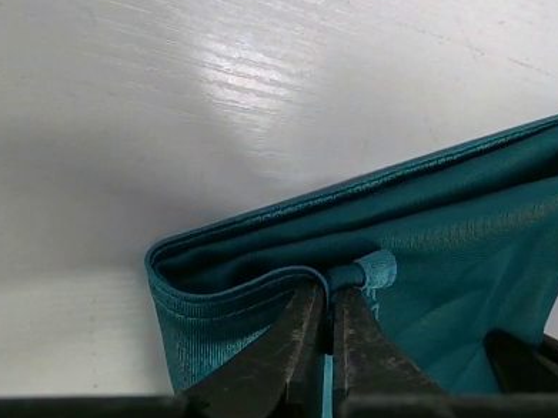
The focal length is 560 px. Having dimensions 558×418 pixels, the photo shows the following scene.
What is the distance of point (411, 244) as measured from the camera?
0.537ft

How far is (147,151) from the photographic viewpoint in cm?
12.8

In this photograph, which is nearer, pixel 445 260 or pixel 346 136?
pixel 346 136

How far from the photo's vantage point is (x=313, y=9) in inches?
4.82

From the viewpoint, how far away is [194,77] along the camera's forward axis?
0.122 metres

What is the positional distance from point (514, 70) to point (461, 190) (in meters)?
0.038

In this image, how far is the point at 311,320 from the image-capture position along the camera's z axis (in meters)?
0.115

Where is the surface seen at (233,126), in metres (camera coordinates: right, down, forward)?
(-0.010, -0.019, 0.132)

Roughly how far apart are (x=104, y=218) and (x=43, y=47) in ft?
0.134

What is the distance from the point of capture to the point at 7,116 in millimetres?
113

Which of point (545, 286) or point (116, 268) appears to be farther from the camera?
point (545, 286)

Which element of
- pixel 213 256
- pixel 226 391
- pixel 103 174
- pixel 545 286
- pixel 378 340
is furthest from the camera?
pixel 545 286

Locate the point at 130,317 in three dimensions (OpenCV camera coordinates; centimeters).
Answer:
(-4.0, 2.9, 15.6)

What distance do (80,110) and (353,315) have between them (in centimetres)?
6.9

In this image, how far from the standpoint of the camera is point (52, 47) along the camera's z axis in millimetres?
109

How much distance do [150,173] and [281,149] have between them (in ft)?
0.105

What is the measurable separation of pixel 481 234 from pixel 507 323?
79 millimetres

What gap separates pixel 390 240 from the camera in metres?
0.160

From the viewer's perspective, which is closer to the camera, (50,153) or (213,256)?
(50,153)

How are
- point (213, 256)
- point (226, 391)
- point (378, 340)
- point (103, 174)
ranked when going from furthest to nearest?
point (213, 256)
point (103, 174)
point (378, 340)
point (226, 391)

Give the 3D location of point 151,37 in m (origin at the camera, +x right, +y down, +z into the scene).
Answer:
(-0.024, -0.033, 0.114)

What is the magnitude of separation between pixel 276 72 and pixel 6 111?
0.054 meters

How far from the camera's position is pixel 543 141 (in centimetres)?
17.4
